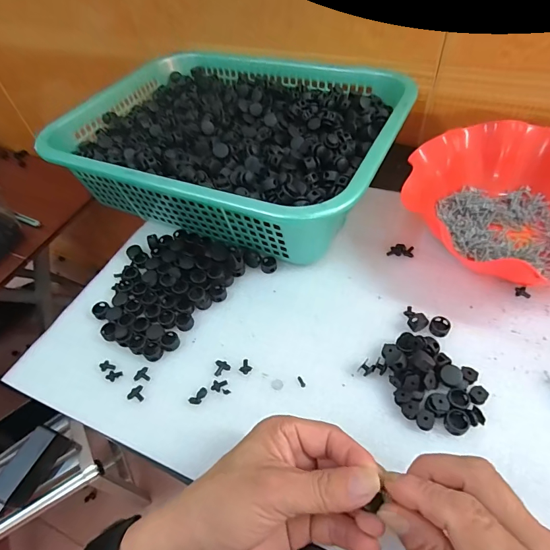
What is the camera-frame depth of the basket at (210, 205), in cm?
48.0
